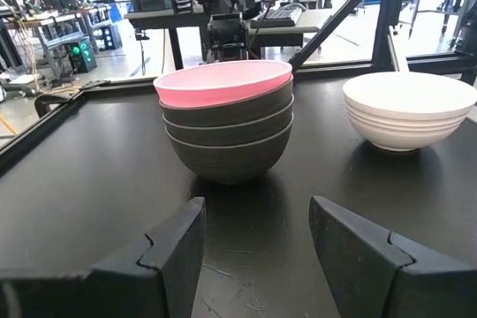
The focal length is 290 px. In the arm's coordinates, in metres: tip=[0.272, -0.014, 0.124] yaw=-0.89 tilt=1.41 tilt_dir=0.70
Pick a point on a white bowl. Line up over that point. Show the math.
White bowl: pixel (396, 95)
Going straight down, the gripper lands: below the picture
Error right in the picture ≈ 0.225 m
Error up in the picture ≈ 0.330 m
Picture right, in the arm's axes = (cos(yaw), sin(yaw)) = (cos(-0.89), sin(-0.89)) = (0.629, -0.777)
Picture up, in the arm's axes = (-sin(yaw), cos(yaw)) = (0.777, 0.629)
Move = error right × picture right + error up × picture up = 0.225 × (0.629, -0.777) + 0.330 × (0.777, 0.629) = (0.398, 0.033) m
Goal = tip + move = (0.272, -0.014) + (0.398, 0.033) = (0.670, 0.019) m
Distance to move = √(0.398² + 0.033²) = 0.399 m
Lined up to begin with (within 0.02 m)? 0.399 ≥ 0.02, so no
